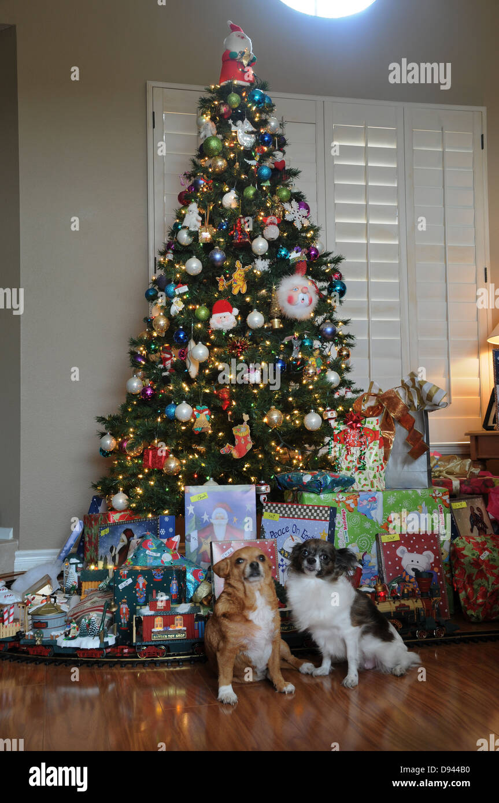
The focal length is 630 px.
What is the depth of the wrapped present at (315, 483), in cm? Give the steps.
Opposite edges: (278, 483), (355, 480)
Actual size ≈ 32.7 cm
Apparent size = √((355 - 278)² + (483 - 480)²) = 77 px
Depth = focal length · actual size / apparent size = 630 · 32.7 / 77 = 267.5 cm
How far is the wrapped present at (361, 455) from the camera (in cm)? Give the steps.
Opposite edges: (351, 411), (357, 490)
Actual size ≈ 35.4 cm
Apparent size = √((357 - 351)² + (490 - 411)²) = 79 px
Depth = focal length · actual size / apparent size = 630 · 35.4 / 79 = 282.3 cm
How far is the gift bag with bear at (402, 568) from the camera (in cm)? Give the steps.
Opposite edges: (435, 534), (435, 619)
Actual size ≈ 35.0 cm
Apparent size = 619 - 534 = 85 px
Depth = focal length · actual size / apparent size = 630 · 35.0 / 85 = 259.4 cm
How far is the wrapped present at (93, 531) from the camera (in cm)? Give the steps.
Opposite edges: (83, 518), (140, 518)
Actual size ≈ 27.3 cm
Apparent size = 140 - 83 = 57 px
Depth = focal length · actual size / apparent size = 630 · 27.3 / 57 = 301.7 cm
